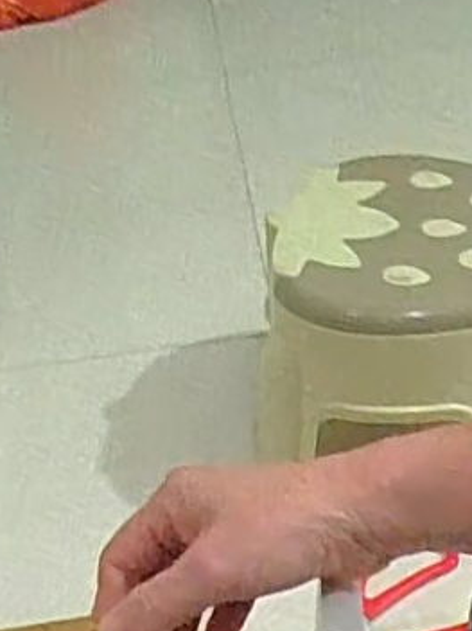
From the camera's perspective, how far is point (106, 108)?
1653mm

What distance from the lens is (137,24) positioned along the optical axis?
6.072 ft

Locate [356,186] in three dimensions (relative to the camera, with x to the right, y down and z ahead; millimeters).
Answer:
(95, -100, 813)

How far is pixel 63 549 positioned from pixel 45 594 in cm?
4.1

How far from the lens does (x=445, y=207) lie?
0.774 metres

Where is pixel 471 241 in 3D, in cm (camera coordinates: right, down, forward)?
(17.1, -5.3, 74.3)

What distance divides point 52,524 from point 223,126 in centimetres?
77.7

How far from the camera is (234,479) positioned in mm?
402

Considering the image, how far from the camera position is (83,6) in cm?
175.0

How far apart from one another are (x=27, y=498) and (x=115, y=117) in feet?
3.013

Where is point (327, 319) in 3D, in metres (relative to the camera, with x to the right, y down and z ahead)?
(0.063, 0.003, 0.704)

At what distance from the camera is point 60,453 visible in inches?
35.35

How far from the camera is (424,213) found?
773mm

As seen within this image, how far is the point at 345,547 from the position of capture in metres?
0.377

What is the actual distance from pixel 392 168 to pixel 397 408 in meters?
0.210

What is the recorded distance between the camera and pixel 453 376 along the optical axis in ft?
2.331

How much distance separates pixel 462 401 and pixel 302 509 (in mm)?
364
